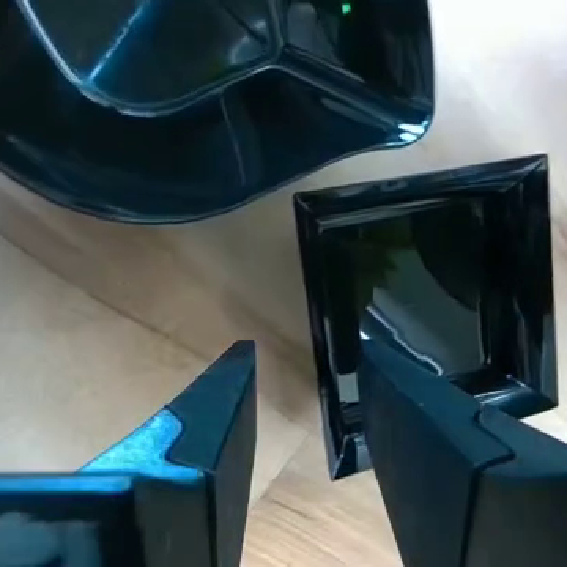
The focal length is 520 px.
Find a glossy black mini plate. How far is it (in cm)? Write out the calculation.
Location: (427, 244)
Opposite edges: (313, 333), (551, 301)
Span in the image = √((551 - 313)² + (333 - 301)²) = 240 px
True span ≈ 5.8 cm
Depth = focal length · true span / span in the image = 520 · 5.8 / 240 = 12.6 cm
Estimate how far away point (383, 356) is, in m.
0.096
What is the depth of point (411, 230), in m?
0.123
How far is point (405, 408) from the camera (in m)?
0.079
